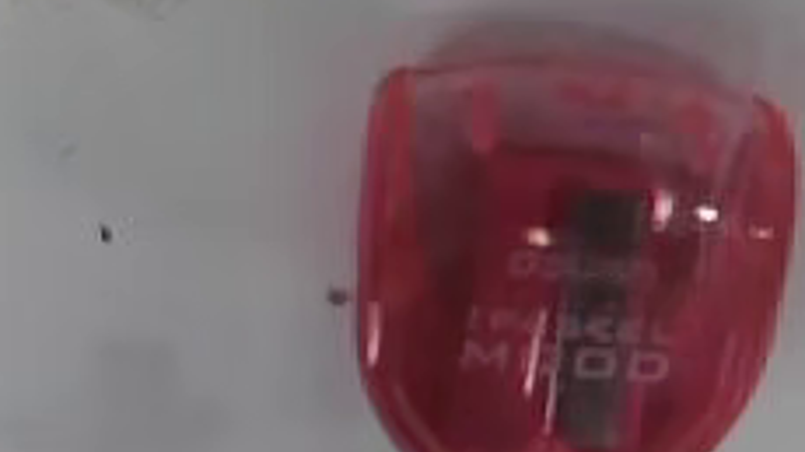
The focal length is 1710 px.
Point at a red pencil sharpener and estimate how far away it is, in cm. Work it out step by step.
Pixel: (579, 264)
Edge pixels: (358, 262), (783, 295)
Span in the image = √((783 − 358)² + (295 − 262)²) = 426 px
Actual span ≈ 3.7 cm
Distance from the camera = focal length × actual span ÷ span in the image = 1710 × 3.7 ÷ 426 = 14.9 cm
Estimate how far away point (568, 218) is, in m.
0.14
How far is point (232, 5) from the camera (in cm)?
15.3
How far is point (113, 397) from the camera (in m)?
0.17
